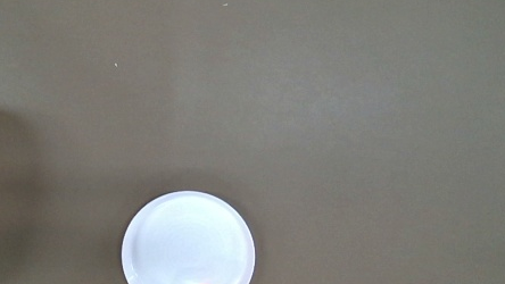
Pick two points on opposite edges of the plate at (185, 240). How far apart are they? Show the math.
Real size ≈ 18.3 cm
Edges: (122, 255), (254, 255)
Size in the image = 254 − 122 = 132 px
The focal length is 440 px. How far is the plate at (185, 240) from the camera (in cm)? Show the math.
Depth = focal length × real size ÷ size in the image = 440 × 18.3 ÷ 132 = 61.0 cm
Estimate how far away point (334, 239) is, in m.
0.616
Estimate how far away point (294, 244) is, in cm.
61.9
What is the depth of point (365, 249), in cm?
61.6
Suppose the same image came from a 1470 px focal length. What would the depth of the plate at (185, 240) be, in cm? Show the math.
Depth = focal length × real size ÷ size in the image = 1470 × 18.3 ÷ 132 = 203.8 cm
